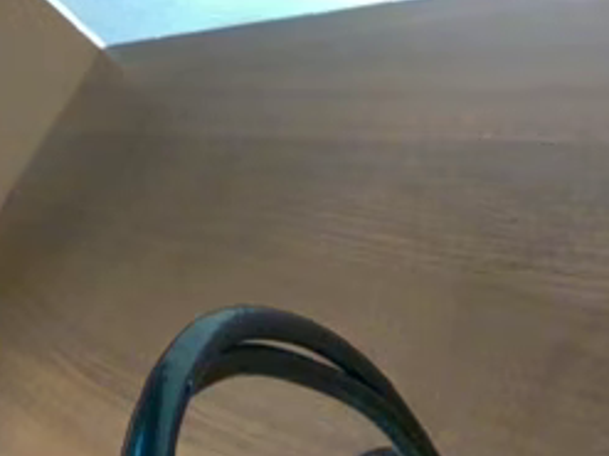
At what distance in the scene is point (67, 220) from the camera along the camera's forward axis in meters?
0.890

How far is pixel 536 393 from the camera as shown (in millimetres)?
462

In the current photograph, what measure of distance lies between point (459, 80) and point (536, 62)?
0.057 meters

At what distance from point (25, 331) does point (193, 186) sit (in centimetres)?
24.1

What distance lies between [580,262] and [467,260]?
7.0 cm

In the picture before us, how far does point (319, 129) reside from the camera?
0.702 m

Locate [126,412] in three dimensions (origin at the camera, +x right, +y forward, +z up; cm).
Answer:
(-14.7, 64.8, -15.3)

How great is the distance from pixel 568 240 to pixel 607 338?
0.070 metres

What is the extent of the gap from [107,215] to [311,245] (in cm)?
30.1

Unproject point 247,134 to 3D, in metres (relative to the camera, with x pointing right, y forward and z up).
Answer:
(-0.055, 0.765, 0.089)

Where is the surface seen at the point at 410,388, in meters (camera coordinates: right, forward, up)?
(0.062, 0.508, -0.098)

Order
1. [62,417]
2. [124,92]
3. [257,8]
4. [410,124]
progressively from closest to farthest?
1. [410,124]
2. [62,417]
3. [257,8]
4. [124,92]

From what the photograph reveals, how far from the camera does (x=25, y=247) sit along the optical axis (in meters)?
0.912

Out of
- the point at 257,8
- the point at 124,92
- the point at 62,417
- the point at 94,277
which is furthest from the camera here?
the point at 124,92

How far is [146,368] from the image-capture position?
663mm

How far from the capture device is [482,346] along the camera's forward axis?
49.7cm

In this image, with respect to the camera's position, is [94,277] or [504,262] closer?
[504,262]

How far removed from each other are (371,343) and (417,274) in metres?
0.056

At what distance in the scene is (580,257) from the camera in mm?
494

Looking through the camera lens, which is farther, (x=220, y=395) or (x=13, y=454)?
(x=13, y=454)

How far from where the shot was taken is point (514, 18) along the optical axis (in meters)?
0.636

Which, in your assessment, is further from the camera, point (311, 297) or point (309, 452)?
point (311, 297)

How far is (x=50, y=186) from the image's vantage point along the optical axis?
966 millimetres
